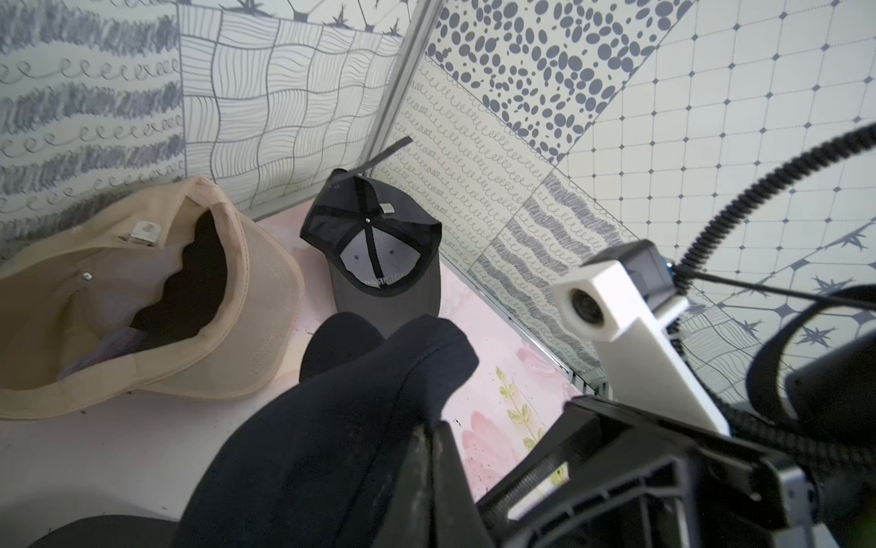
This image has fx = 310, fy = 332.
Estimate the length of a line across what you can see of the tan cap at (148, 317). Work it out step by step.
Physical span ~ 16.5 cm
Opposite edges: (135, 194), (156, 391)
Span in the image = sqrt((156 - 135)**2 + (391 - 194)**2) = 198 px
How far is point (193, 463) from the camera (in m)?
0.296
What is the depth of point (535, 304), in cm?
70.3
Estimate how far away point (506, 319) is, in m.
0.667
